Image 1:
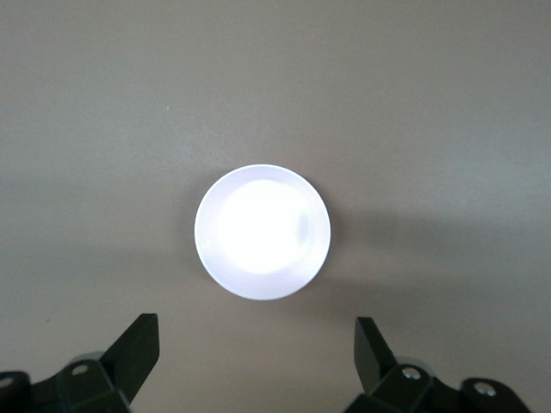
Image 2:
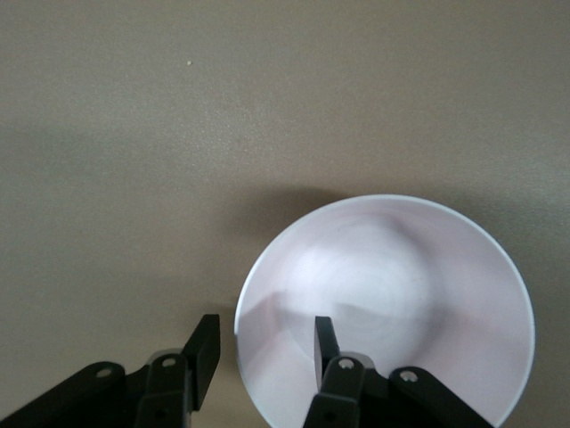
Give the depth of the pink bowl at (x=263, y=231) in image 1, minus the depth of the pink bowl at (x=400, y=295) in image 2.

15 centimeters

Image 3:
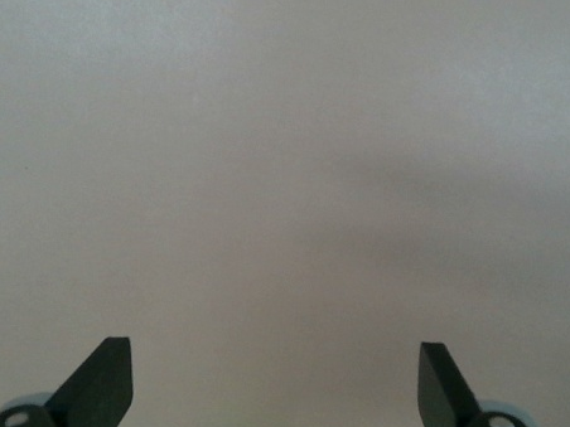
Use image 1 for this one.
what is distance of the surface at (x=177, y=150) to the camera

33 centimeters

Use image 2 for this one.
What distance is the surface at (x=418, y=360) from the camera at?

18 centimeters

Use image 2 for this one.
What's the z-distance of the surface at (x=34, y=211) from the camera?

19 centimeters

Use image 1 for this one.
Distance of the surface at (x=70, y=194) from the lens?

34 centimeters

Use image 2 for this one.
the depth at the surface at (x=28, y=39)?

18 centimeters

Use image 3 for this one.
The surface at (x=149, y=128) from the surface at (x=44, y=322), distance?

30 centimeters

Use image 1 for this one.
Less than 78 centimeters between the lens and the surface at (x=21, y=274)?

Yes

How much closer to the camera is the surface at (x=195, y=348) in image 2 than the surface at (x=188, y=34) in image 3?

45 centimeters

